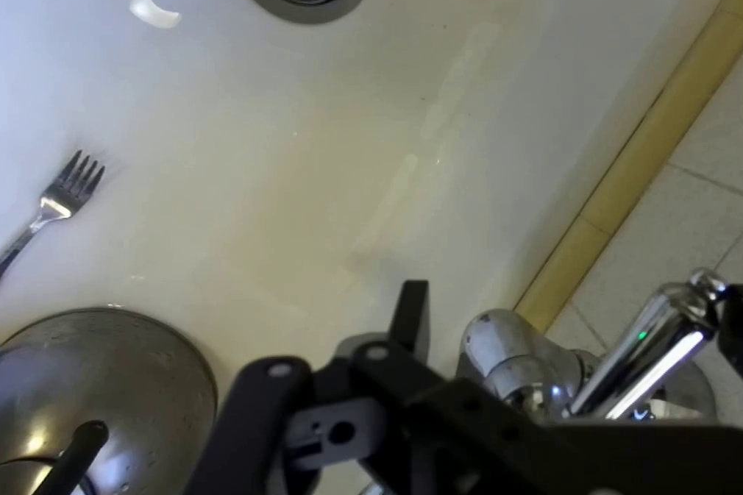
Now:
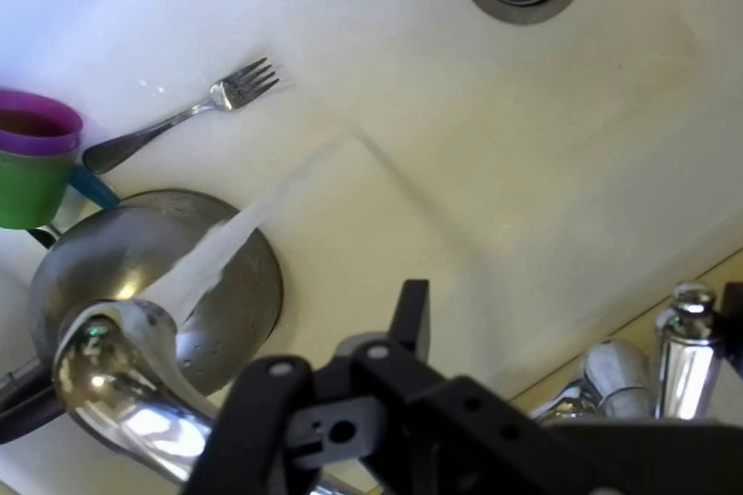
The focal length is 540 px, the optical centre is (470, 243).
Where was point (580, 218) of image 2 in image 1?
[466, 188]
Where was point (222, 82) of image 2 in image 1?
[48, 192]
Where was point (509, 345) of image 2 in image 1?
[439, 338]
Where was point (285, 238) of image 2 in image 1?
[183, 317]
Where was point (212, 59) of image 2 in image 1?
[26, 171]
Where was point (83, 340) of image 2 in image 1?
out of view
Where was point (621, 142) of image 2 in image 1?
[476, 100]
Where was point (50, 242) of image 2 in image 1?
out of view
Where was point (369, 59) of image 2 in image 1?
[192, 111]
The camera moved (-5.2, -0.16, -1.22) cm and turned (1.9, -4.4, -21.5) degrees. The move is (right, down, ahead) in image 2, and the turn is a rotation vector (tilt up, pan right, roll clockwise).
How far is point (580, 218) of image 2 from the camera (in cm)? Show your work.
In image 1: (466, 188)
Lens distortion: small
With the camera's turn undone = (466, 188) rotated by (-1.9, 4.4, 21.5) degrees = (524, 216)
Disparity in x = 524 − 580 = -56 px
Pixels from centre = 524 − 470 = 54 px
Depth = (focal length × move right − pixels from centre × move ahead) ÷ disparity = (540 × (-5.2) − 54 × (-1.22)) ÷ (-56) = (-2808 − (-65.88)) ÷ (-56) = -2742.12 ÷ (-56) = 49.0 cm
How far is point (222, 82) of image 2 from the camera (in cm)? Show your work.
In image 1: (48, 192)
Lens distortion: small
With the camera's turn undone = (48, 192) rotated by (-1.9, 4.4, 21.5) degrees = (154, 77)
Disparity in x = 154 − 222 = -68 px
Pixels from centre = 154 − 470 = -316 px
Depth = (focal length × move right − pixels from centre × move ahead) ÷ disparity = (540 × (-5.2) − (-316) × (-1.22)) ÷ (-68) = (-2808 − 385.52) ÷ (-68) = -3193.52 ÷ (-68) = 47.0 cm
